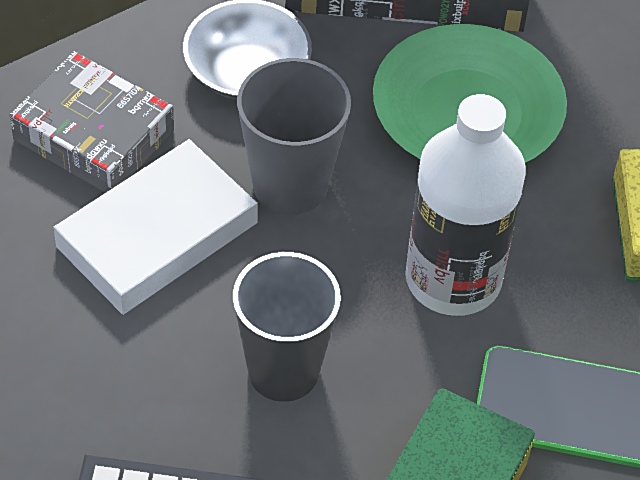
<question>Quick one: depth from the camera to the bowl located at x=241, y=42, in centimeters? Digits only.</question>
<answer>140</answer>
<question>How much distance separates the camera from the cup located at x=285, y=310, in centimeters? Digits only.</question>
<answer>122</answer>
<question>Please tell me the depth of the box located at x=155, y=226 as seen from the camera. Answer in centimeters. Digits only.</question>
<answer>127</answer>
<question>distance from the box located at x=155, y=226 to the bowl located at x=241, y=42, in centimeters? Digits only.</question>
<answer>20</answer>
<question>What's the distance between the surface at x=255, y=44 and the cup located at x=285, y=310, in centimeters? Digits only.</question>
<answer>27</answer>
